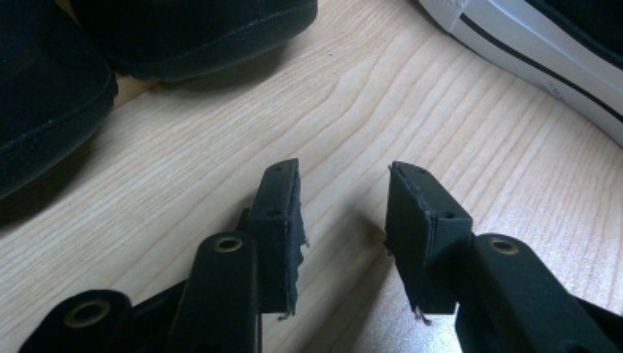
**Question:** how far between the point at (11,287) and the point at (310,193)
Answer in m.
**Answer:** 0.090

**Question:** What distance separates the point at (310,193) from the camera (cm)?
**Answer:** 11.8

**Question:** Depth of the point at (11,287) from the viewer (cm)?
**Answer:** 9.5

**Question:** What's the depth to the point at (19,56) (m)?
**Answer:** 0.079

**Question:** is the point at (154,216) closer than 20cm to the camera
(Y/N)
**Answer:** Y

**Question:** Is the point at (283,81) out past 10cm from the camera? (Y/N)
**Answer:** Y

